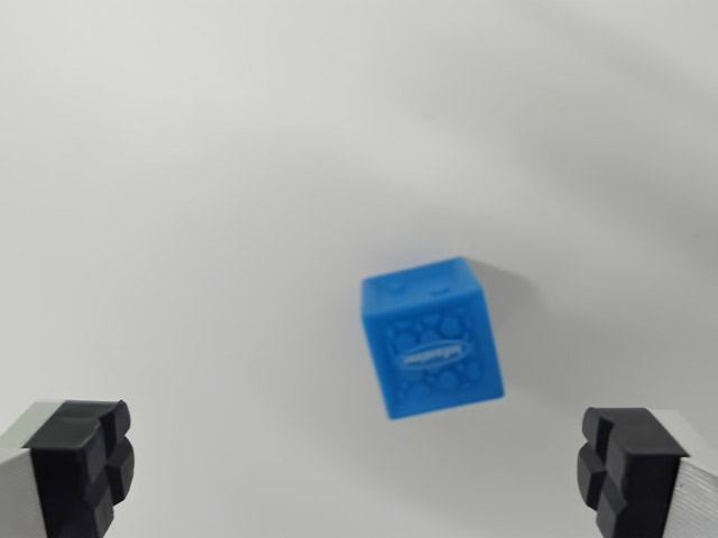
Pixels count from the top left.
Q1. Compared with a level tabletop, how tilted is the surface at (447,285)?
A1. about 90 degrees

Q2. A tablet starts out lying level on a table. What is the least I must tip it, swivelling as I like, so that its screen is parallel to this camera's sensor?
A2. about 17 degrees

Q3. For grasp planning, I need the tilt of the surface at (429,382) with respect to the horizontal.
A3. about 4 degrees

